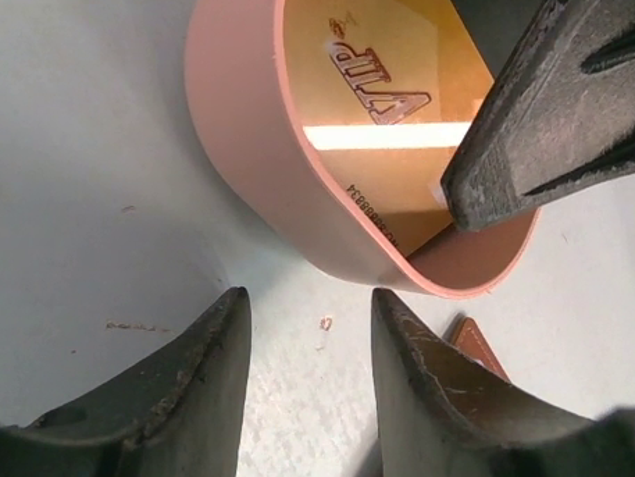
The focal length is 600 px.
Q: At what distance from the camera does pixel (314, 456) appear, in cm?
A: 17.2 centimeters
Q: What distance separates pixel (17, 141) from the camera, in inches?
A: 4.6 inches
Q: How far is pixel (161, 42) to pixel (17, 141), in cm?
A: 4.1 centimeters
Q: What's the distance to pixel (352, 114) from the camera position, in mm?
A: 154 millimeters
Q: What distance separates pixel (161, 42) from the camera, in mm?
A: 138 millimeters
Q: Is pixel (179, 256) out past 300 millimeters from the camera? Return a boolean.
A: false
